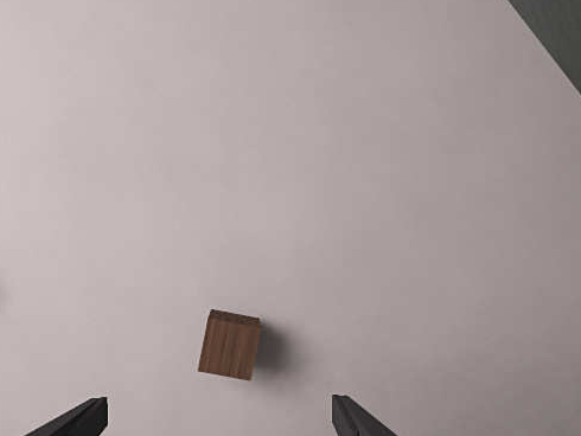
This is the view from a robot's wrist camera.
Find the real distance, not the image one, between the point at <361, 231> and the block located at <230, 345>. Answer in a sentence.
The distance from the point at <361, 231> to the block located at <230, 345> is 8.2 centimetres.
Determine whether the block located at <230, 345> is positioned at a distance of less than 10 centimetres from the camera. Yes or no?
no
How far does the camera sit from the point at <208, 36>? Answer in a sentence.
In this image, the depth of the point at <208, 36> is roughly 24.3 centimetres.
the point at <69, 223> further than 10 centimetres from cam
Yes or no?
yes
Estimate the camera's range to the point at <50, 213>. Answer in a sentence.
In this image, the depth of the point at <50, 213> is roughly 23.6 centimetres.
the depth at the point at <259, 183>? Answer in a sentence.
Relative to the camera, the point at <259, 183> sits at a depth of 24.5 centimetres.
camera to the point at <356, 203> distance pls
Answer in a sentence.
The photo places the point at <356, 203> at a depth of 24.9 centimetres.
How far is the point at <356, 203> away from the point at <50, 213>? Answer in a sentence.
The Euclidean distance from the point at <356, 203> to the point at <50, 213> measures 14.3 centimetres.
